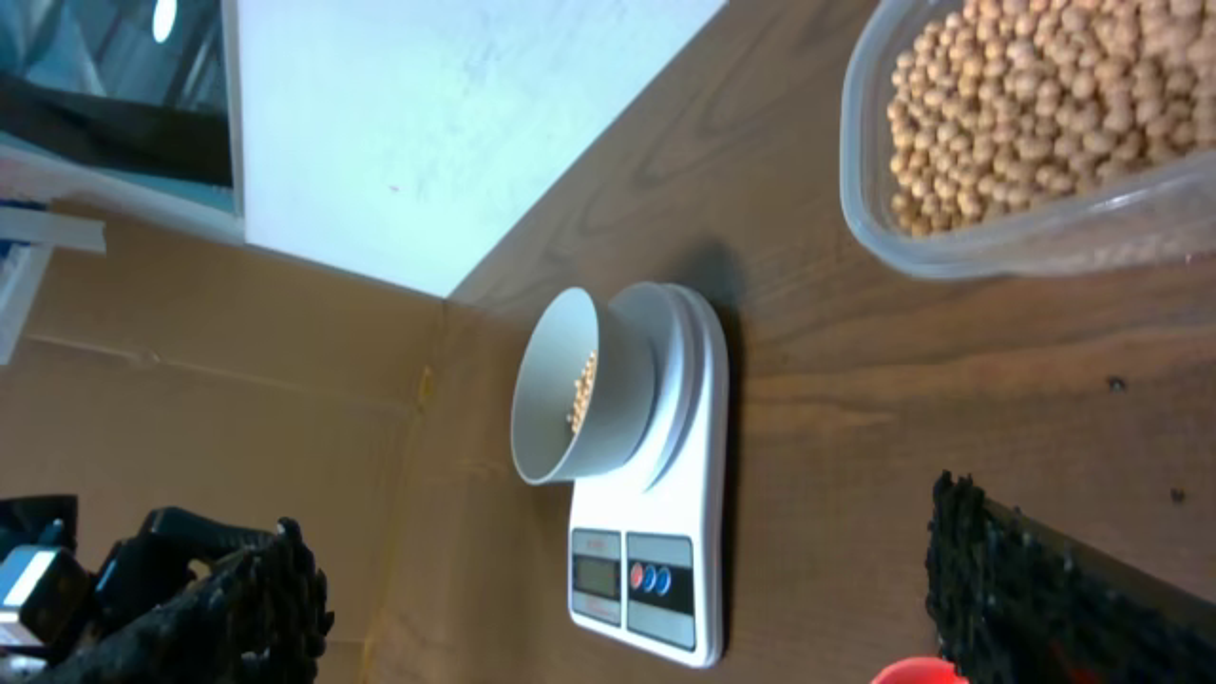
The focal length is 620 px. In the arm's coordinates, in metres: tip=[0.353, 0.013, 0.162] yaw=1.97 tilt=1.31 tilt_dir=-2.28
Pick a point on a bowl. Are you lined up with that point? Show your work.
Bowl: pixel (580, 329)
Going straight down, the gripper lands at: (1152, 662)
Offset right in the image ≈ -0.214 m
Offset up in the image ≈ 0.219 m
Image right, in the arm's axes = (cos(yaw), sin(yaw)) = (cos(1.97), sin(1.97)) = (-0.389, 0.921)
Image up, in the arm's axes = (-sin(yaw), cos(yaw)) = (-0.921, -0.389)
Move = offset right × image right + offset up × image up = -0.214 × (-0.389, 0.921) + 0.219 × (-0.921, -0.389) = (-0.118, -0.282) m
Goal = tip + move = (0.353, 0.013) + (-0.118, -0.282) = (0.235, -0.269) m
Length of the move = √((-0.118)² + (-0.282)²) = 0.306 m
Lined up (within 0.02 m)? 0.306 ≥ 0.02, so no
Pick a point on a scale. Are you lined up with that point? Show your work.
Scale: pixel (648, 506)
Going straight down, the gripper lands at: (1152, 662)
Offset right in the image ≈ -0.202 m
Offset up in the image ≈ 0.102 m
Image right, in the arm's axes = (cos(yaw), sin(yaw)) = (cos(1.97), sin(1.97)) = (-0.389, 0.921)
Image up, in the arm's axes = (-sin(yaw), cos(yaw)) = (-0.921, -0.389)
Move = offset right × image right + offset up × image up = -0.202 × (-0.389, 0.921) + 0.102 × (-0.921, -0.389) = (-0.015, -0.226) m
Goal = tip + move = (0.353, 0.013) + (-0.015, -0.226) = (0.338, -0.213) m
Length of the move = √((-0.015)² + (-0.226)²) = 0.226 m
Lined up (within 0.02 m)? 0.226 ≥ 0.02, so no
